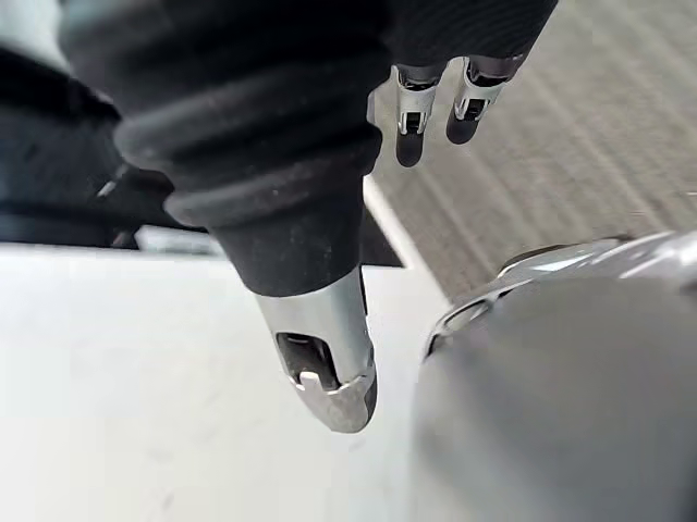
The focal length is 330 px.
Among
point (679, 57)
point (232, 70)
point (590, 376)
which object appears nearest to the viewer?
point (232, 70)

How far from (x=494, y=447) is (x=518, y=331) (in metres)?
0.055

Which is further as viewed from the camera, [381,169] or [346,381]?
[381,169]

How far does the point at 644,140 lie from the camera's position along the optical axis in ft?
1.768

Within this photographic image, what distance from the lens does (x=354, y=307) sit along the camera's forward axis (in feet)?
0.227

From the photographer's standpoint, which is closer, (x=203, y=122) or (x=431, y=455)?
(x=203, y=122)

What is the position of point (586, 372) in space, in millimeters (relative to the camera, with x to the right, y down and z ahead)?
(98, 40, 131)

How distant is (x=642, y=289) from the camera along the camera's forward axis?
145 mm

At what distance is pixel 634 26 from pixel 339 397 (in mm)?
838

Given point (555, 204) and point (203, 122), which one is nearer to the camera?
point (203, 122)

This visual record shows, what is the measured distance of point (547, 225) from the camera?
586mm

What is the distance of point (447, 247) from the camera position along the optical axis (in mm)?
651

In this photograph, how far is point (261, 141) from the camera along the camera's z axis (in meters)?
0.049

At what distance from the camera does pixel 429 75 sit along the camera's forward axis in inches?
5.20

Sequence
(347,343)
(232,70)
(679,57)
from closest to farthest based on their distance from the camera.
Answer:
(232,70)
(347,343)
(679,57)

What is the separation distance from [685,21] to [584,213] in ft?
1.195

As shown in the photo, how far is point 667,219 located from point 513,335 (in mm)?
572

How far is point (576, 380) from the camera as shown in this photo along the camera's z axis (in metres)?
0.132

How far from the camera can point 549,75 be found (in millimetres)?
608

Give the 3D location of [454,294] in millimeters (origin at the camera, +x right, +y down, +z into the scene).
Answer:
(222, 41, 637)

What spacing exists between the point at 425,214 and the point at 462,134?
511 mm

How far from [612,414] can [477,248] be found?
54.6 cm

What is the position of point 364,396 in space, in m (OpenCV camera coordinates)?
(0.006, 0.029, 0.079)
